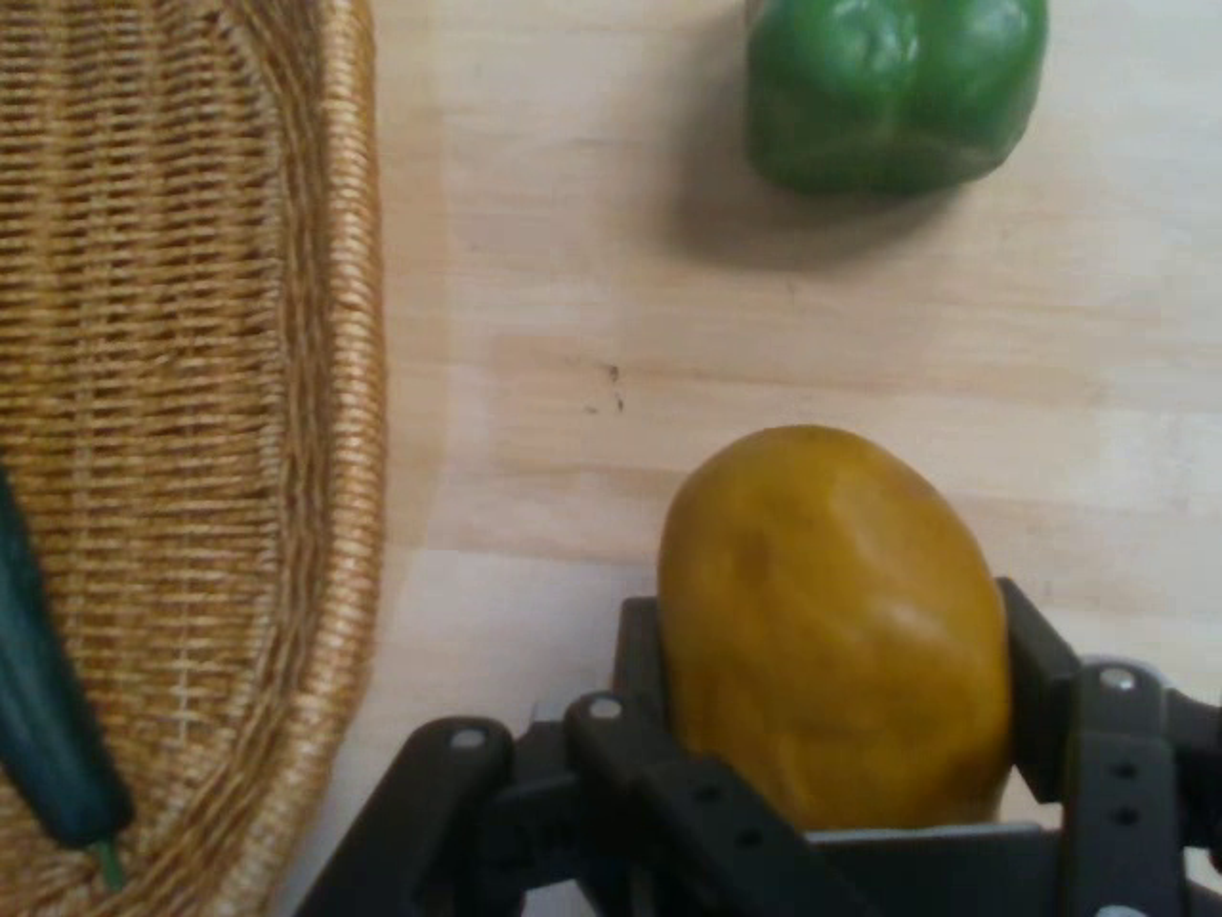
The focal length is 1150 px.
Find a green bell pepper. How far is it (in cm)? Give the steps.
Pixel: (896, 86)
Endpoints: (747, 98), (1035, 98)
Span in the image = 1035 − 747 = 288 px
Actual span ≈ 6.2 cm
Distance = focal length × actual span ÷ span in the image = 1150 × 6.2 ÷ 288 = 24.8 cm
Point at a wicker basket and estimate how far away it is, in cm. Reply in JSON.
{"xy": [182, 440], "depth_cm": 29.0}
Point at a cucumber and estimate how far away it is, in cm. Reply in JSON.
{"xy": [42, 709], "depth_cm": 26.0}
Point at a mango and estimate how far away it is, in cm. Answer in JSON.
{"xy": [835, 619], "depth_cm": 15.2}
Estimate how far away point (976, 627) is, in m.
0.16
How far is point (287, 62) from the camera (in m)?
0.31
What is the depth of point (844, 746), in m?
0.15
